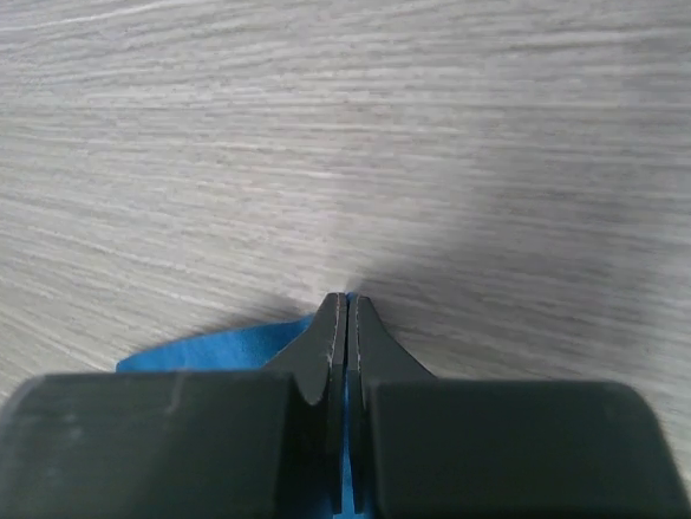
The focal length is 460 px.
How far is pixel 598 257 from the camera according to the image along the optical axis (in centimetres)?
11.5

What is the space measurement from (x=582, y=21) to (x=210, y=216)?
0.462 feet

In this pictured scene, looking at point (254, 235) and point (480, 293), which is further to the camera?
point (254, 235)

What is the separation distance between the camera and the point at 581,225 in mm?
116

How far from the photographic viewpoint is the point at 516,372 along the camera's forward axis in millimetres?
129

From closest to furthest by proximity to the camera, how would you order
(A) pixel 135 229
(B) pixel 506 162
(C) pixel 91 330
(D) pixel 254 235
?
(B) pixel 506 162 → (D) pixel 254 235 → (A) pixel 135 229 → (C) pixel 91 330

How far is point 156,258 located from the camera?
20.4cm

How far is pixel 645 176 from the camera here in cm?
10.8

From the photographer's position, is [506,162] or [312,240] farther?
[312,240]

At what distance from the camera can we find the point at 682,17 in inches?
3.98

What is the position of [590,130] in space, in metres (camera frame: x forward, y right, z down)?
(0.113, 0.061, -0.032)

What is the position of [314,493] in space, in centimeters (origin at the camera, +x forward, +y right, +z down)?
(6.3, -0.4, 3.2)

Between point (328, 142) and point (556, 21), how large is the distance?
0.074 m

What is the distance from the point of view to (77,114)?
22.5 cm

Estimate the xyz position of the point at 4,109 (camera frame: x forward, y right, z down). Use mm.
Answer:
(261, -192, -85)

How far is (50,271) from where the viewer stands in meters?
0.251

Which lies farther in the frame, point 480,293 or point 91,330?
point 91,330

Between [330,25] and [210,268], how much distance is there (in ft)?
0.333

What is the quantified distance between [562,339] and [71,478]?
0.388 ft

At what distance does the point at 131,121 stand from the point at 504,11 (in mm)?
161

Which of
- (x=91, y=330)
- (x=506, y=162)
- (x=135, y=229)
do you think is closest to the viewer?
(x=506, y=162)

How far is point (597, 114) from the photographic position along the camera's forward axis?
11.2cm

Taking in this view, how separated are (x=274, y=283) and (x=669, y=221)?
122 mm
